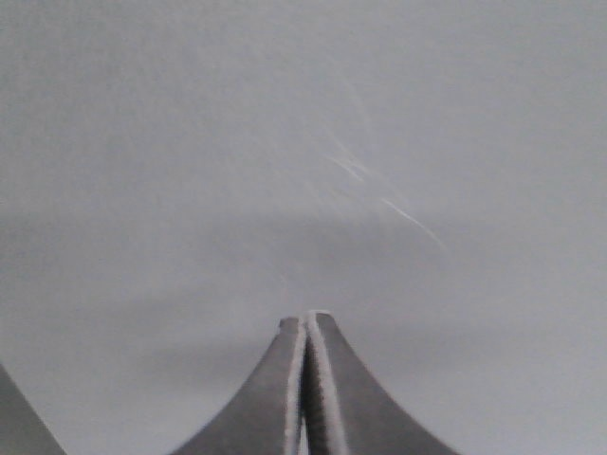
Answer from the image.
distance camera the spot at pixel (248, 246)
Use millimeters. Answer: 198 millimeters
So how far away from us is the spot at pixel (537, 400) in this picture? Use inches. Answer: 9.2 inches
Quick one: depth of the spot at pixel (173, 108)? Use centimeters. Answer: 18.1 centimeters
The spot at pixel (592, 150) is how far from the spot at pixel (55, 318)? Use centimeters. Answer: 23.8 centimeters
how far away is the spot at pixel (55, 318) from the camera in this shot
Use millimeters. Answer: 201 millimeters
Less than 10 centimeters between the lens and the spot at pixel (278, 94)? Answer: Nope
